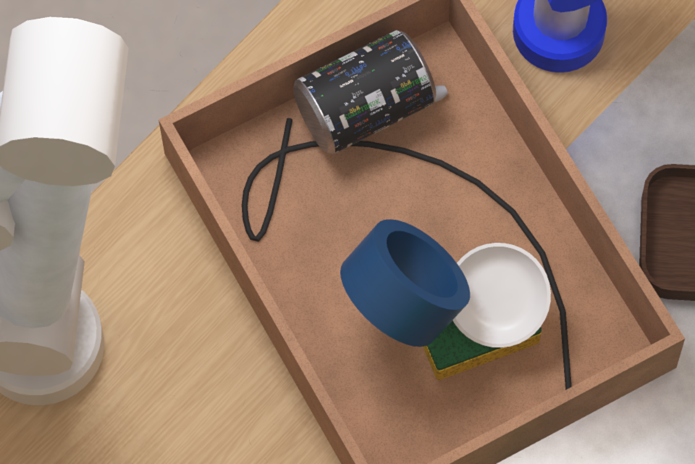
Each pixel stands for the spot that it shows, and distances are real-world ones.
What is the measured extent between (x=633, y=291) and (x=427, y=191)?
0.216m

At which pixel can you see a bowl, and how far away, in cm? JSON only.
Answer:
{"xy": [503, 295], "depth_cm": 242.4}

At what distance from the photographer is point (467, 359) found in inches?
95.21

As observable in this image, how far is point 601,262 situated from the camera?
2.478 m

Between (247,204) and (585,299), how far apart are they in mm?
314

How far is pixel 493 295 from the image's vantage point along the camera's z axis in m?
2.425

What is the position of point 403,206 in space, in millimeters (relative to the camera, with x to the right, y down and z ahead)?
(50, -22, 2507)

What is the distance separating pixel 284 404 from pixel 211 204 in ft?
0.612

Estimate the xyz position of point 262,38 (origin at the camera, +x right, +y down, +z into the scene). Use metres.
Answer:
(-0.079, -0.178, 2.577)

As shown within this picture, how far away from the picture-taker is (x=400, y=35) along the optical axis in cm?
248.3

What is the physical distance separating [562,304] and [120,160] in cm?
95.0

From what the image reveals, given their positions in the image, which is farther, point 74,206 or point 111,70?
point 74,206

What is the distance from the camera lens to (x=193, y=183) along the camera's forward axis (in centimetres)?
244.6

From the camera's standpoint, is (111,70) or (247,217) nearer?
(111,70)

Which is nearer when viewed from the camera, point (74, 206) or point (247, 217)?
point (74, 206)

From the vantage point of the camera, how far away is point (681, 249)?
248.8 cm

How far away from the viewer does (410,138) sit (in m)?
2.532

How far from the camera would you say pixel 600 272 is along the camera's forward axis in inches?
97.66
